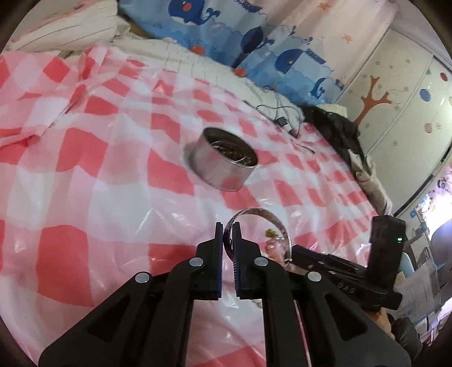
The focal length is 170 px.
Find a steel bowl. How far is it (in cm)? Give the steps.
Location: (223, 161)
Endpoints: (195, 144), (249, 175)
Size in the image = sqrt((249 - 195)**2 + (175 - 144)**2) = 62 px
True size ~ 8.8 cm
Distance from the camera = focal length * true size / size in the image = 170 * 8.8 / 62 = 24.1 cm
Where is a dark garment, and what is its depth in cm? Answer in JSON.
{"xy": [339, 131], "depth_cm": 73.9}
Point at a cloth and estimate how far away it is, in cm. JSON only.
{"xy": [305, 48], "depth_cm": 71.8}
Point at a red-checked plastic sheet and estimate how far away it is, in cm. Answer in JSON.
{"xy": [102, 200], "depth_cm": 12.0}
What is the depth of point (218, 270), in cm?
7.8
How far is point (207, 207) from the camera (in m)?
0.191
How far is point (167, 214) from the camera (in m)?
0.151
